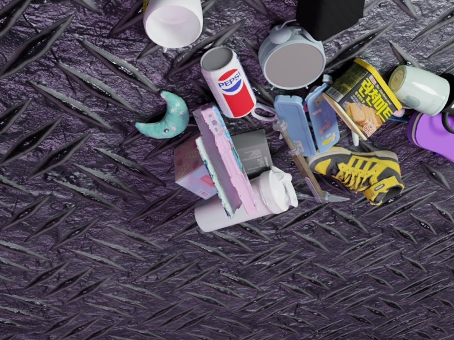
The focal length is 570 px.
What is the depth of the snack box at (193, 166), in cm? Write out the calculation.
Edge pixels: (189, 138), (208, 198)
True size across the view: about 13.2 cm
Size in the image = sqrt((208 - 189)^2 + (198 - 138)^2) = 63 px
Distance = focal length * true size / size in the image = 570 * 13.2 / 63 = 119.4 cm
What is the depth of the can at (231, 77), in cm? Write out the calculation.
Edge pixels: (212, 47), (244, 116)
True size across the view: about 14.0 cm
Size in the image = sqrt((244 - 212)^2 + (116 - 47)^2) = 76 px
Distance = focal length * true size / size in the image = 570 * 14.0 / 76 = 105.0 cm
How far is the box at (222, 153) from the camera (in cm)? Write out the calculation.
Edge pixels: (202, 105), (247, 213)
True size across the view: about 23.1 cm
Size in the image = sqrt((247 - 202)^2 + (213 - 105)^2) = 117 px
Distance = focal length * true size / size in the image = 570 * 23.1 / 117 = 112.5 cm
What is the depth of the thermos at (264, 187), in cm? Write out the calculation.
Edge pixels: (197, 225), (291, 182)
True size across the view: about 22.6 cm
Size in the image = sqrt((291 - 197)^2 + (225 - 182)^2) = 103 px
Distance = focal length * true size / size in the image = 570 * 22.6 / 103 = 125.1 cm
